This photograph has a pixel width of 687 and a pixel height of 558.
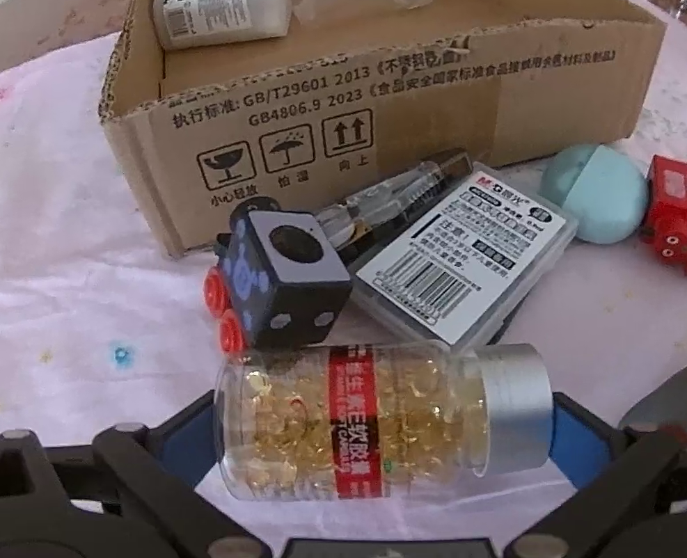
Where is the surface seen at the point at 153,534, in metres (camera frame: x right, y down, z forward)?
(-0.027, 0.036, 0.063)

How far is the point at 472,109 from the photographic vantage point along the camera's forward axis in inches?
7.85

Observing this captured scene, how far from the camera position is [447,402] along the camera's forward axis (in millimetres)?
124

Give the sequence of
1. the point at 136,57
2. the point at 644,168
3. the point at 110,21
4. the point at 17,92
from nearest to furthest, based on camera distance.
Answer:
the point at 136,57 < the point at 644,168 < the point at 17,92 < the point at 110,21

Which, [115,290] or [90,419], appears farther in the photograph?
[115,290]

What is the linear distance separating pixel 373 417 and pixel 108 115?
13.2 centimetres

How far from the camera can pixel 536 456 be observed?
0.122 metres

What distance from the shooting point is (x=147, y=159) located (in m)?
0.174

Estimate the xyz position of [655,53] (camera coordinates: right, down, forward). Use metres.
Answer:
(0.147, -0.109, 0.198)

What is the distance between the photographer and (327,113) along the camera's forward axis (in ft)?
0.598

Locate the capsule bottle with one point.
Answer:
(381, 424)

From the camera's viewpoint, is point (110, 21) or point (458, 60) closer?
point (458, 60)

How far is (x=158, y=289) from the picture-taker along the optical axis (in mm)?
208

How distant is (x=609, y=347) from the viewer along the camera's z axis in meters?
0.179

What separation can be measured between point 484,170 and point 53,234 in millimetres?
207

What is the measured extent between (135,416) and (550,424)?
14.0 cm

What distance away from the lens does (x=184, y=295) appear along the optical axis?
0.206 m

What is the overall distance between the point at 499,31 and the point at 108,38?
1.071 feet
